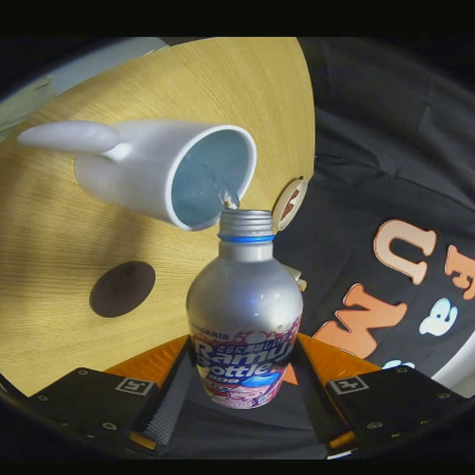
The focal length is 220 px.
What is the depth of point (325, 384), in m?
0.073
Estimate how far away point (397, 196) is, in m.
0.679
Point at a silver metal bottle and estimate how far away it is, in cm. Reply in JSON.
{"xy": [244, 294], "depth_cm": 9.9}
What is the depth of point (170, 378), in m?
0.084
